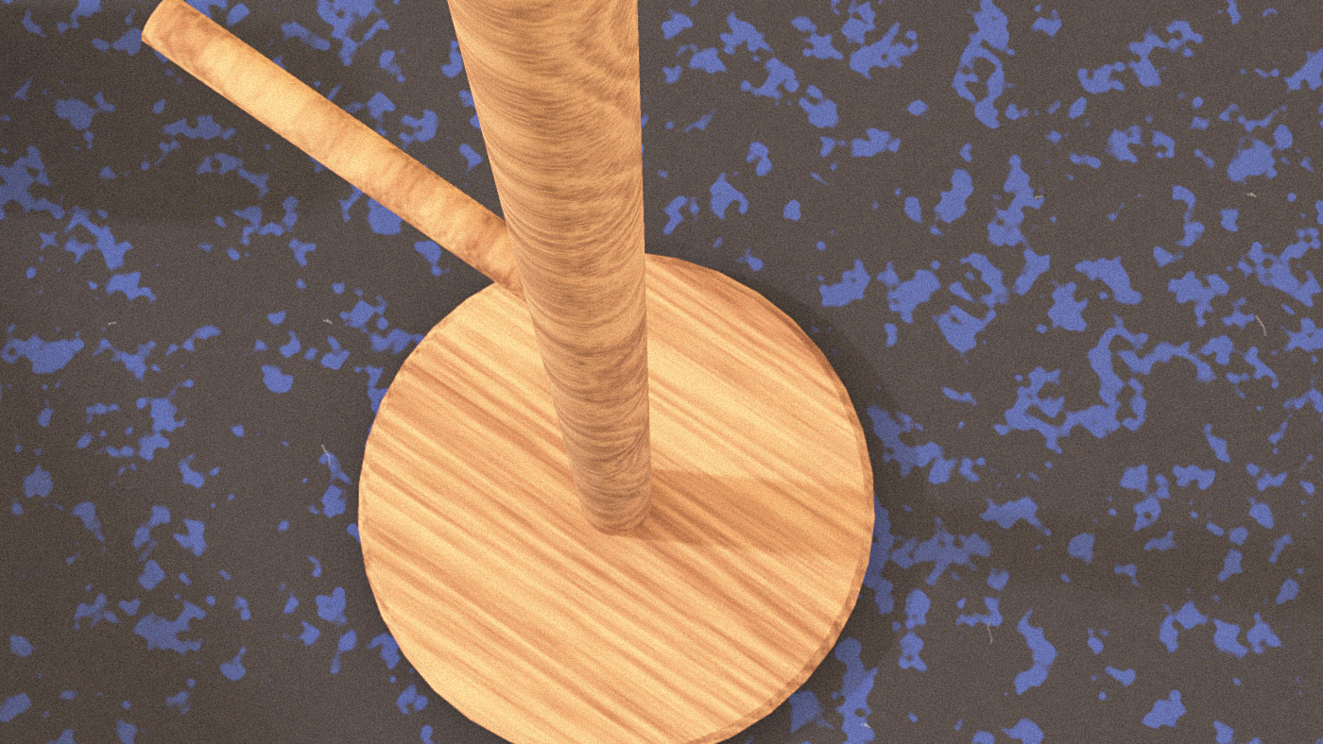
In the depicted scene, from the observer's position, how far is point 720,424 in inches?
24.93

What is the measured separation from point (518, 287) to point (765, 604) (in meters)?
0.25

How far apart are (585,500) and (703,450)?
0.07m

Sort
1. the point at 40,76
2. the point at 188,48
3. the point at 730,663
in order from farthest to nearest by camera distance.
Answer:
the point at 40,76 > the point at 730,663 > the point at 188,48

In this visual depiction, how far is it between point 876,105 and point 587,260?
0.36 m

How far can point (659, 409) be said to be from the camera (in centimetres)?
63.4

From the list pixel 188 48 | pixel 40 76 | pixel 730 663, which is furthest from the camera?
pixel 40 76

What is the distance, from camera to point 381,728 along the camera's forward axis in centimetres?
63.0

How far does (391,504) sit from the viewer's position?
2.063ft

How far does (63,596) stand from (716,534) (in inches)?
7.39

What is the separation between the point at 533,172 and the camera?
0.892ft

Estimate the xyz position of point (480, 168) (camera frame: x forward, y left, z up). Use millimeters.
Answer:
(662, 54, 60)

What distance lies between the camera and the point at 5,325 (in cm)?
65.3

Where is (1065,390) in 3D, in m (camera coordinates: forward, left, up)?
(0.649, -0.118, -0.005)

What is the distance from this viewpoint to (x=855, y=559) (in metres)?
0.63

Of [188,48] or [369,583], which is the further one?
[369,583]

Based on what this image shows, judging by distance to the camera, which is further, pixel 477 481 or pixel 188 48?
pixel 477 481

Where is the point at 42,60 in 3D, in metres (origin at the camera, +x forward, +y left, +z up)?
(0.669, 0.186, 0.093)

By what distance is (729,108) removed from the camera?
2.185 ft

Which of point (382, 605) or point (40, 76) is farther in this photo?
point (40, 76)

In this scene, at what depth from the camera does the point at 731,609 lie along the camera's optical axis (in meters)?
0.62

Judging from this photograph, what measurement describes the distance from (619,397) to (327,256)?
0.25 metres

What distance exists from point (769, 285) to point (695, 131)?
5.2cm
